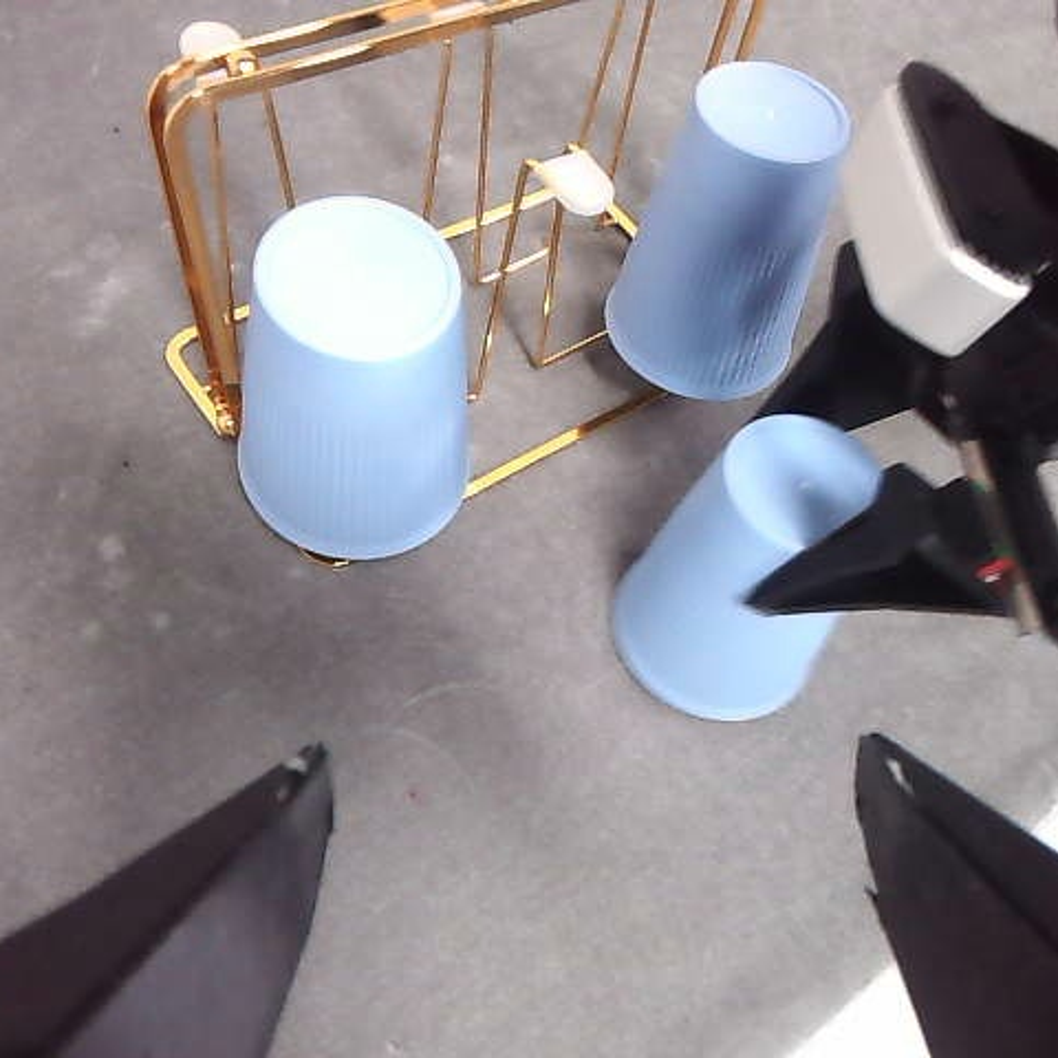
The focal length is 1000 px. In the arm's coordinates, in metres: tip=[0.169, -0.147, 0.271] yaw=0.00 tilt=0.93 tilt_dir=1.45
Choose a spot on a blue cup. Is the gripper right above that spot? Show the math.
Blue cup: pixel (704, 303)
Going straight down, the gripper lands at: (475, 1022)
Offset right in the picture ≈ 0.065 m
Offset up in the picture ≈ 0.237 m
Picture right, in the arm's axes = (cos(yaw), sin(yaw)) = (cos(0.00), sin(0.00)) = (1.000, 0.000)
Picture up, in the arm's axes = (-sin(yaw), cos(yaw)) = (0.000, 1.000)
Move = offset right * picture right + offset up * picture up = 0.065 * (1.000, 0.000) + 0.237 * (0.000, 1.000) = (0.065, 0.237) m
New position = tip + move = (0.169, -0.147) + (0.065, 0.237) = (0.234, 0.090) m
Distance to move = sqrt(0.065^2 + 0.237^2) = 0.246 m
Lined up (within 0.02 m)? 0.246 >= 0.02, so no
